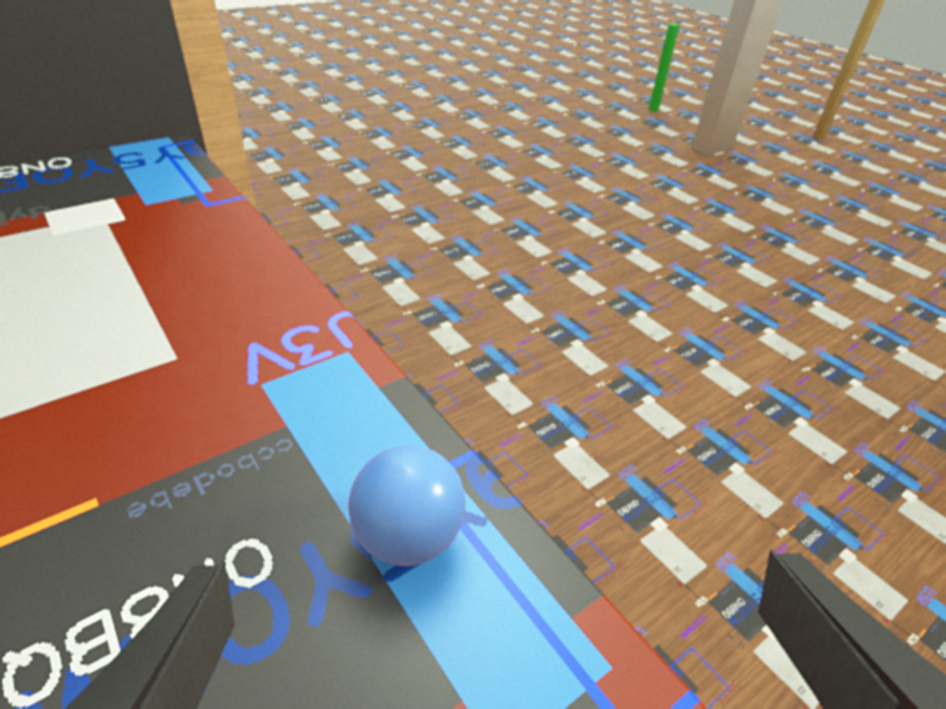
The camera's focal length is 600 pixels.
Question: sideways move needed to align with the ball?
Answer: Roughly 23 mm to the left.

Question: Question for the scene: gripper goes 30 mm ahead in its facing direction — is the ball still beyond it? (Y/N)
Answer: Y.

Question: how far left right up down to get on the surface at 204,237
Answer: 160 mm to the left and 32 mm up in the end effector's frame.

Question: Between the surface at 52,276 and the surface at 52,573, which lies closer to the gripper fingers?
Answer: Pretty sure it's the surface at 52,573.

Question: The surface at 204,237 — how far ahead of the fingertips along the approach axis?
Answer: About 284 mm, forward only.

